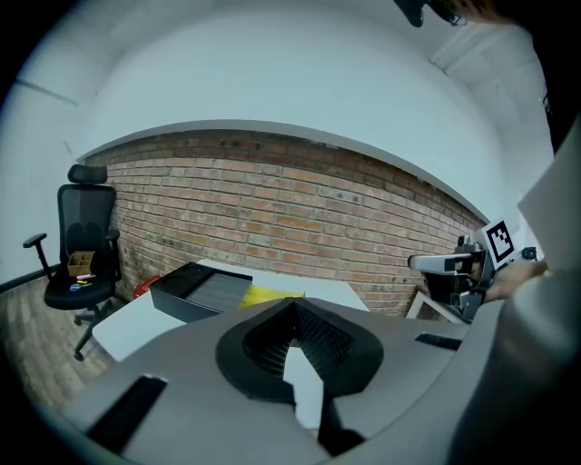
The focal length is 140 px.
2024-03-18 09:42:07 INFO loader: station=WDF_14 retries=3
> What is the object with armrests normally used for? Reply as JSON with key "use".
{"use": "sitting"}
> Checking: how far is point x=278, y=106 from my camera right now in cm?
About 45.0 cm from the camera.
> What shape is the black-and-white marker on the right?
The marker is square.
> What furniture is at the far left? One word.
Chair
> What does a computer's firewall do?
Filters network traffic
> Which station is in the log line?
The station is WDF_14.
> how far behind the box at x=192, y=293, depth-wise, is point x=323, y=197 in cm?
33.8 cm more distance.
